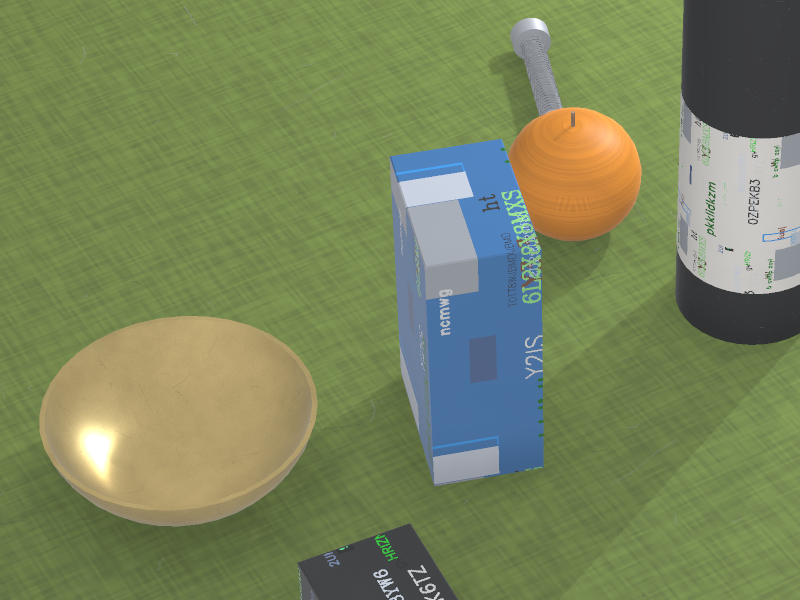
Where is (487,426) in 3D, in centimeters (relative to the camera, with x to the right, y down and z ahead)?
(4.8, 7.0, 168.6)

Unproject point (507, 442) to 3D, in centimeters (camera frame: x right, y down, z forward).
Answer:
(6.0, 7.9, 169.7)

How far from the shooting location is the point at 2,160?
193.8cm

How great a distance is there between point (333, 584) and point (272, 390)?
169 millimetres

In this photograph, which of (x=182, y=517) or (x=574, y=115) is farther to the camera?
(x=574, y=115)

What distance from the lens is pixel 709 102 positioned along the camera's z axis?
5.514ft

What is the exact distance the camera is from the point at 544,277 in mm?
1836

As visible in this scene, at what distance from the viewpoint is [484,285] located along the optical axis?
1.616m

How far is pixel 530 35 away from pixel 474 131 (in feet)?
0.275

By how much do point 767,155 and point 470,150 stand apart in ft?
0.544

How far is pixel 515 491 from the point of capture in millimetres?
1704

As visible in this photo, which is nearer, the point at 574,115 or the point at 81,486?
the point at 81,486

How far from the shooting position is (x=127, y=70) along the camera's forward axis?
2.002 m

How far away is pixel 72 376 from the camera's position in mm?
1728

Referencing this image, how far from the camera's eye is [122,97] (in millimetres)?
1981

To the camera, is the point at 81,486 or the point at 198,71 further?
the point at 198,71

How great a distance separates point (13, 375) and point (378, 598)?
310 millimetres
